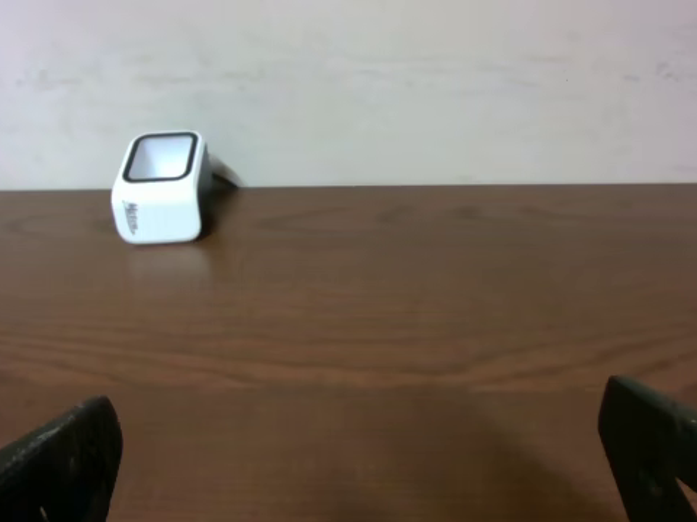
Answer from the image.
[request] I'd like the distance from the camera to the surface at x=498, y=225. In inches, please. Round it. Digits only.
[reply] 20
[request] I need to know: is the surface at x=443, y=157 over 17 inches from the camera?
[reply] Yes
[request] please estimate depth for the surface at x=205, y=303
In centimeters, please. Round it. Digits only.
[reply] 40
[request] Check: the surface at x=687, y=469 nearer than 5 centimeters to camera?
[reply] No
